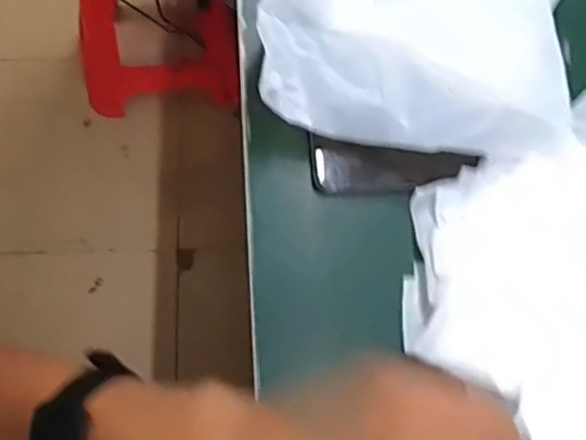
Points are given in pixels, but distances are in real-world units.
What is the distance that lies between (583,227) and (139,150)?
1.068 m

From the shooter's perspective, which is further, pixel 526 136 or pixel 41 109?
pixel 41 109

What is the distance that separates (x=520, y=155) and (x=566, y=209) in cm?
4.7

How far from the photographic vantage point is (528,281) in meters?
0.415

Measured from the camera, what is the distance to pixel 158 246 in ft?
4.063

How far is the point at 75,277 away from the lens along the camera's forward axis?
47.18 inches

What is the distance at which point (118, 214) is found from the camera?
1266 mm

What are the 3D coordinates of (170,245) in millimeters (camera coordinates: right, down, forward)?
(-261, 53, 1240)

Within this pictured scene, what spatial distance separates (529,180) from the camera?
423 millimetres

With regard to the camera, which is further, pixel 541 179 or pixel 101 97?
pixel 101 97

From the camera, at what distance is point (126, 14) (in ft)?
4.702

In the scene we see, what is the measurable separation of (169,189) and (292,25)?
2.847 feet

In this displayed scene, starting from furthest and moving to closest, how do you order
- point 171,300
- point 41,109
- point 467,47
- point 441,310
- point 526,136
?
1. point 41,109
2. point 171,300
3. point 467,47
4. point 526,136
5. point 441,310

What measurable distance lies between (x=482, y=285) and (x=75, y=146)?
44.42 inches

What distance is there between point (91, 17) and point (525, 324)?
1.035 metres

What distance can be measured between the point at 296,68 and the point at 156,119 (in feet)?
3.104

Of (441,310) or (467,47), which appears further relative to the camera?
(467,47)

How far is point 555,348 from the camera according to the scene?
0.398 m

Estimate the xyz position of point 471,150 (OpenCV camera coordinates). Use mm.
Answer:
(126, -51, 432)

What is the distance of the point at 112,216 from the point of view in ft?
4.146

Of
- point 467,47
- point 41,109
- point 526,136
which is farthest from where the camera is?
point 41,109

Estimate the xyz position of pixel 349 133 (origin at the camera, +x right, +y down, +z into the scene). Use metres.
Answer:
(0.040, -0.063, 0.432)

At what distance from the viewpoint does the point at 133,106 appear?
4.372ft
